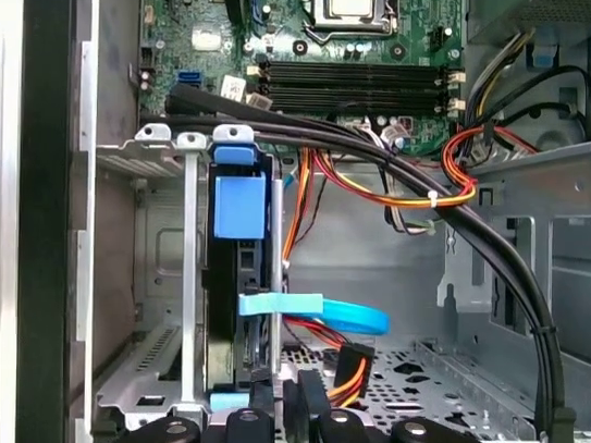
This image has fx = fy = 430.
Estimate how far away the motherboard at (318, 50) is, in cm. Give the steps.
Real size ≈ 24.1 cm
Edges: (141, 48), (461, 53)
Apparent size = √((461 - 141)² + (53 - 48)²) = 320 px
Distance from the camera = focal length × real size / apparent size = 430 × 24.1 / 320 = 32.4 cm
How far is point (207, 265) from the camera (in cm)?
18.8
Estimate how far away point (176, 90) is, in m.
0.265
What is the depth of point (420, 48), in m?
0.328
